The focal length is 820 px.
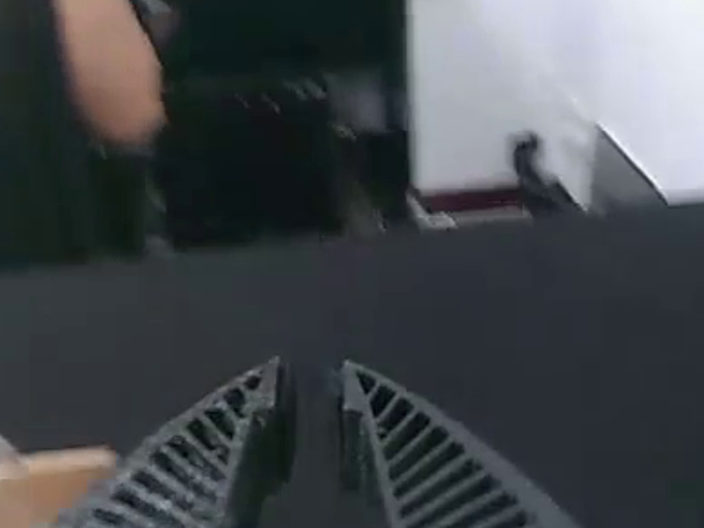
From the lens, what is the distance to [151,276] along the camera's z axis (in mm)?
459

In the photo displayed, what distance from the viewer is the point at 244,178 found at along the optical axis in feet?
5.42

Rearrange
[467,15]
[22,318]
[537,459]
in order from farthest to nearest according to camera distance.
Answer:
1. [467,15]
2. [22,318]
3. [537,459]

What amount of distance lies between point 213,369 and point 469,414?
122 millimetres

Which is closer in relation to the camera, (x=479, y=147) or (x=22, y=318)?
(x=22, y=318)

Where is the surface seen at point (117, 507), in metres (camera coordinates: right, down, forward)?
(-0.027, 0.028, 0.097)

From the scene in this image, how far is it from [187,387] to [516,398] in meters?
0.15

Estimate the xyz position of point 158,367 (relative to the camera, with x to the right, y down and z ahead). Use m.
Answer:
(-0.092, 0.049, 0.394)

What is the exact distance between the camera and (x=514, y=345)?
1.233 ft

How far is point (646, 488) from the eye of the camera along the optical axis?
306mm

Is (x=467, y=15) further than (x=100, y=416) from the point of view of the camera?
Yes

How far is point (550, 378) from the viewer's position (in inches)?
14.07

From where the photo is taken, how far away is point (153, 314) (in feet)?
1.41

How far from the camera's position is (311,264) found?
1.477ft

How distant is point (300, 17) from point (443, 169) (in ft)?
1.61

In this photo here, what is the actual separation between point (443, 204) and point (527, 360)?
151.0 centimetres

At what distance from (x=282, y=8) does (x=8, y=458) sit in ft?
4.91

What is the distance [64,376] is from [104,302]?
0.186ft

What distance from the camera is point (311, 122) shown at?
1.63 meters

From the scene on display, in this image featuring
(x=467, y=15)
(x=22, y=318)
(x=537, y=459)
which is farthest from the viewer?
(x=467, y=15)

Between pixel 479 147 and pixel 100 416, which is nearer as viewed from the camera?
pixel 100 416

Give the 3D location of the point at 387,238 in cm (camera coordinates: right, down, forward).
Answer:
(2.0, -1.4, 46.2)

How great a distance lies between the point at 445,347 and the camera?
1.245 feet
